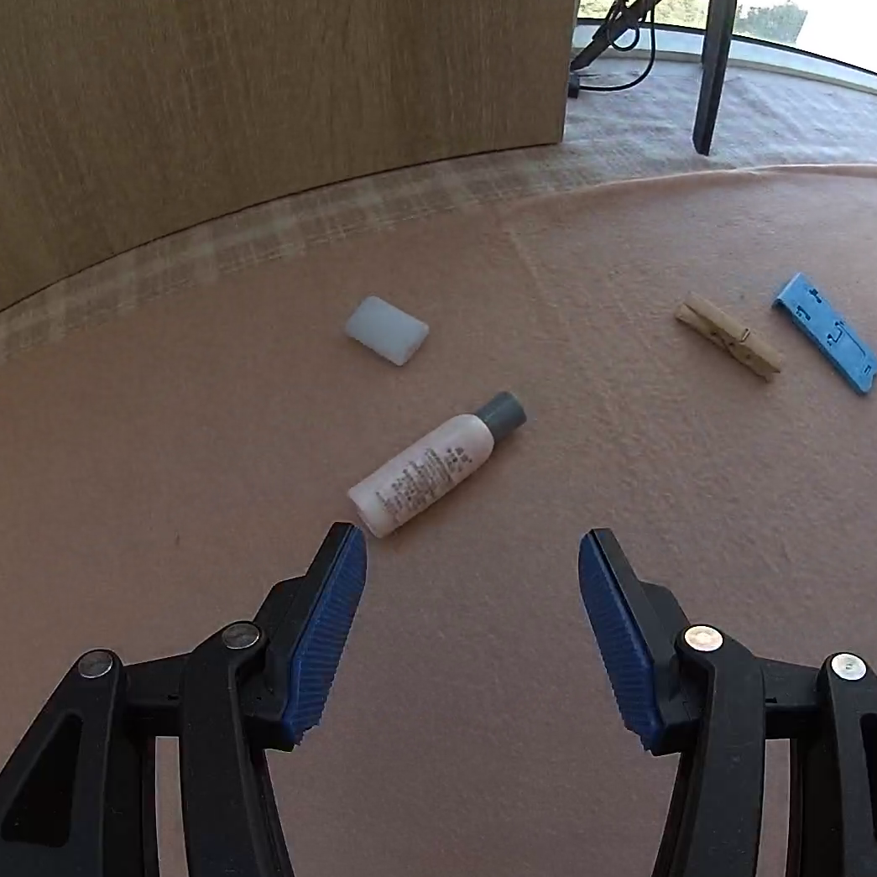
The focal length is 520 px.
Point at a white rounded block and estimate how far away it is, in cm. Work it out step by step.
Location: (387, 329)
Edges: (354, 312), (418, 349)
Size in pixels = √((418 − 354)² + (349 − 312)²) = 74 px
Physical size ≈ 3.1 cm
Distance = focal length × physical size ÷ size in pixels = 520 × 3.1 ÷ 74 = 21.8 cm
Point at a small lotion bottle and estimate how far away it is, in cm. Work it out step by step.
Location: (441, 474)
Edges: (422, 437), (457, 485)
Size in pixels = √((457 − 422)² + (485 − 437)²) = 59 px
Physical size ≈ 2.1 cm
Distance = focal length × physical size ÷ size in pixels = 520 × 2.1 ÷ 59 = 18.5 cm
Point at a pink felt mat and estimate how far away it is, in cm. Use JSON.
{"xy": [555, 667], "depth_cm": 16.1}
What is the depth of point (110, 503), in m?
0.173
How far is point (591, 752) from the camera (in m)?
0.146
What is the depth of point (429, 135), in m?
0.265
